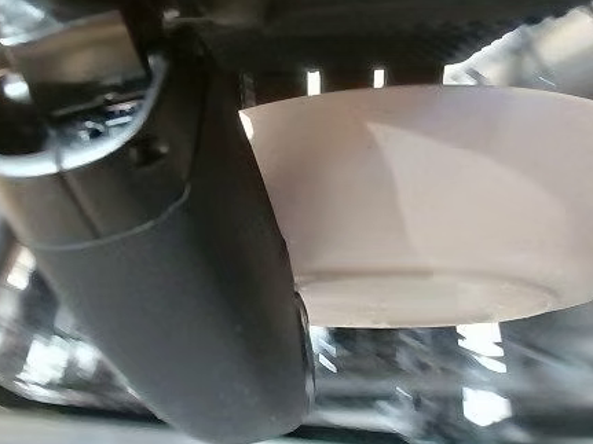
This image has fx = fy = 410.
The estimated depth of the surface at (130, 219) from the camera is 5.8 cm.
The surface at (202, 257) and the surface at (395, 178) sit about 4.5 cm from each other.
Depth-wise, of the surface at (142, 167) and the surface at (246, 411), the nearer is the surface at (142, 167).
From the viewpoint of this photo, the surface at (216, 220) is 6.3 cm away.
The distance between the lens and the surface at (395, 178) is 8.8 cm.
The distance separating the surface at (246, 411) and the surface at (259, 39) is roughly 7.6 cm.
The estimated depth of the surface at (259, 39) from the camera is 6.5 cm.
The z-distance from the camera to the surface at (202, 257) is 6.4 cm.
